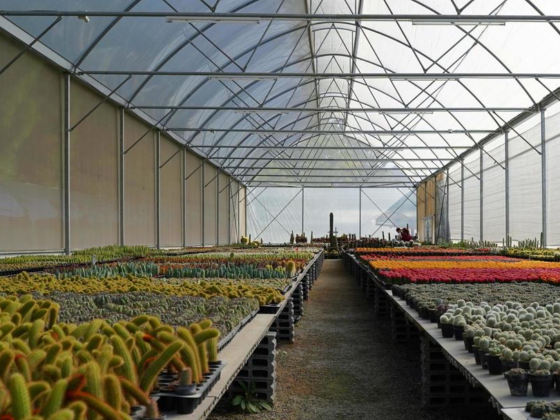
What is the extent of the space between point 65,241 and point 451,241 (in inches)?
821

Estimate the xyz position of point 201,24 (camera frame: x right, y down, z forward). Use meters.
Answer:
(-1.82, -4.40, 16.23)

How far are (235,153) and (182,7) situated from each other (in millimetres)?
18550

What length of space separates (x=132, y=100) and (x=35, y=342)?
1639 cm

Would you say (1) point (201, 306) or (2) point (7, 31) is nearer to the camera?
(1) point (201, 306)

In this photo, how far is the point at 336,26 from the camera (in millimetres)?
19502

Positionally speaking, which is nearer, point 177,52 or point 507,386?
point 507,386

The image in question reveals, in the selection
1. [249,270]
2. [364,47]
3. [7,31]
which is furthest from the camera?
[364,47]

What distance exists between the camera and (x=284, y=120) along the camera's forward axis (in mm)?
30691

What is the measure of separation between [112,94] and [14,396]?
54.2 ft

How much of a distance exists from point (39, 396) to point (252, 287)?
190 inches

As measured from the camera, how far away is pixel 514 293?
20.7 ft

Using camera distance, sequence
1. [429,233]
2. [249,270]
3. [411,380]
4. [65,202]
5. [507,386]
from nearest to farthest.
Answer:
[507,386]
[411,380]
[249,270]
[65,202]
[429,233]

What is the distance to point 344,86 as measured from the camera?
26.4m

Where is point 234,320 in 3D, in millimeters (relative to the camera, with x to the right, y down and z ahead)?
(-279, 687, 4099)

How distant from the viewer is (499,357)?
3082 millimetres

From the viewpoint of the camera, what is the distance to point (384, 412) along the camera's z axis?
5.16 metres

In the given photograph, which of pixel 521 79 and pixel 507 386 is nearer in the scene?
pixel 507 386

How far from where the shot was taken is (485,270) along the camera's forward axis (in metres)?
9.43

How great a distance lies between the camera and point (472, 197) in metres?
27.6

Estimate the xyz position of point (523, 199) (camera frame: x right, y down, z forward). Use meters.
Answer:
(7.53, -0.34, 19.77)

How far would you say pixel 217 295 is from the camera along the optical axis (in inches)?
220

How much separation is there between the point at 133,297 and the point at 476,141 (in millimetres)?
20062
